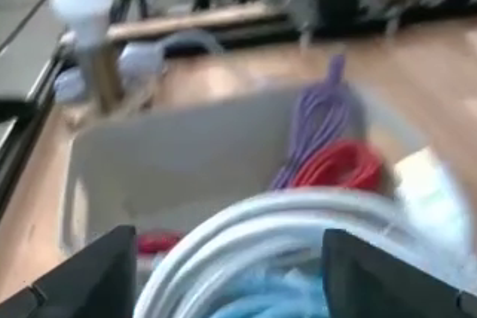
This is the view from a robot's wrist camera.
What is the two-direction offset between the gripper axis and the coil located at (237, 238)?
0.5 centimetres to the right / 2.6 centimetres down
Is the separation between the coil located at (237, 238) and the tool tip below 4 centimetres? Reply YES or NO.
NO
